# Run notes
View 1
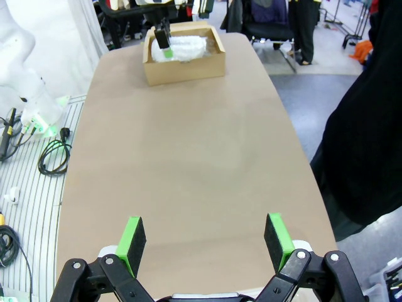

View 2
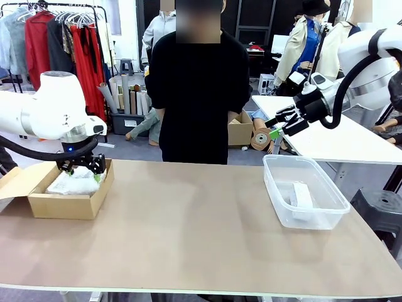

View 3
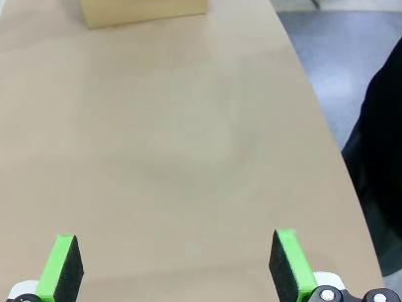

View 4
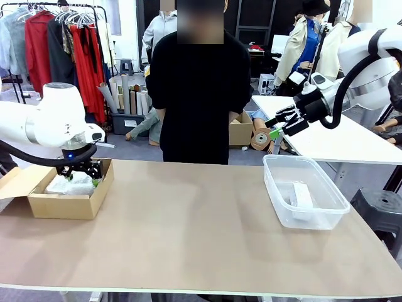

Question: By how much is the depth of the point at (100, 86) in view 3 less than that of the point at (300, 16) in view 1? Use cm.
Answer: 126.3 cm

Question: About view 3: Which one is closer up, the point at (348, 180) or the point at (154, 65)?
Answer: the point at (348, 180)

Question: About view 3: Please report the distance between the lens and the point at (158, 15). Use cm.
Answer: 66.4 cm

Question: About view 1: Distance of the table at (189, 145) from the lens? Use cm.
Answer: 54.7 cm

